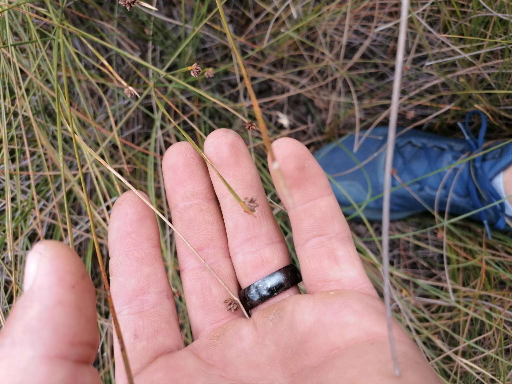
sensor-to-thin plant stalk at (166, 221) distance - 149 mm
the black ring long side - 23 mm
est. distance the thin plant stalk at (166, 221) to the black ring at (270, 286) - 44 mm
